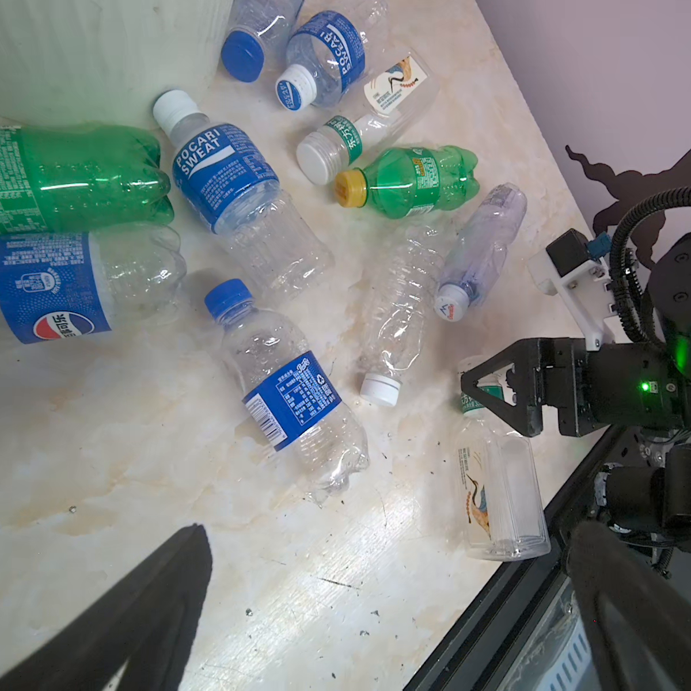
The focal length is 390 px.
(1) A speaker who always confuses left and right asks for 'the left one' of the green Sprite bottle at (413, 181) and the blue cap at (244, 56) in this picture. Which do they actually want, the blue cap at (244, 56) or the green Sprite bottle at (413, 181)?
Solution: the green Sprite bottle
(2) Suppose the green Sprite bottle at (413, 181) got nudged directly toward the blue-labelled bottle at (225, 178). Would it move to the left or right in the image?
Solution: left
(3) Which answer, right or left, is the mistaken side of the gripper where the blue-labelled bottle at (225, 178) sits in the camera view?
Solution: right
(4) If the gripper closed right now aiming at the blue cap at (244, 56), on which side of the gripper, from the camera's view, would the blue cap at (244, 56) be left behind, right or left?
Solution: left
